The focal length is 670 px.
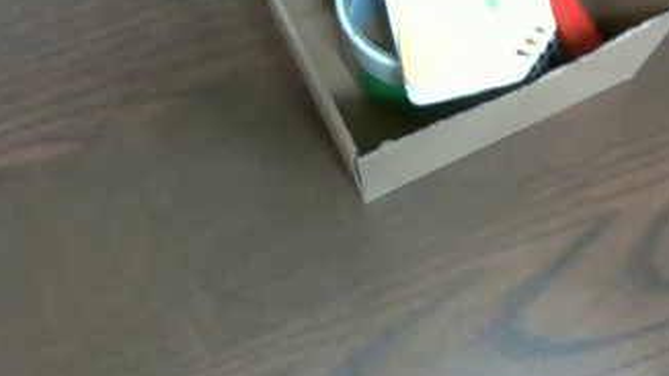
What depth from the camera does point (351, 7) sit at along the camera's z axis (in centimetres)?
37.4

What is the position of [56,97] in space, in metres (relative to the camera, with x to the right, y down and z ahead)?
(-0.175, -0.056, 0.458)

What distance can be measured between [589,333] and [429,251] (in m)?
0.109

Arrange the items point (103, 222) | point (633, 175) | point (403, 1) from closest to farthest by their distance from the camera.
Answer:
point (403, 1) < point (633, 175) < point (103, 222)

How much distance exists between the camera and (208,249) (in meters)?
0.422

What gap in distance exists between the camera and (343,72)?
0.440 meters

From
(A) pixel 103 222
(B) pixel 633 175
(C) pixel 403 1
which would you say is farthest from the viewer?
(A) pixel 103 222

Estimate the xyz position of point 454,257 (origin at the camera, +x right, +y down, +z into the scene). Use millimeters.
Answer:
(74, 43, 403)

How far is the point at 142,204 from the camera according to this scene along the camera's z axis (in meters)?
0.434

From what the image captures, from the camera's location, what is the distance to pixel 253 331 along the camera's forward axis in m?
0.406

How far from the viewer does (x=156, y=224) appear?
42.9 centimetres

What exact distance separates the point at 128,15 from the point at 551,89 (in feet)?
0.925

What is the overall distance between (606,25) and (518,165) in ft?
0.342

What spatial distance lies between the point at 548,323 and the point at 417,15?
194 millimetres

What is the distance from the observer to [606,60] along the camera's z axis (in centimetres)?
34.2

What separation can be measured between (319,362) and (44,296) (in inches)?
6.81

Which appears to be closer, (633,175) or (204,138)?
(633,175)

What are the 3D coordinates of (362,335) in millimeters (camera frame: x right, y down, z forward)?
(17, 89, 398)

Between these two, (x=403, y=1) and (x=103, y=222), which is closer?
(x=403, y=1)

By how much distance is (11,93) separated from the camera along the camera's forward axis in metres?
0.462

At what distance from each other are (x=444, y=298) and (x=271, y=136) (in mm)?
149

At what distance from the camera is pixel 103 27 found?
467 millimetres
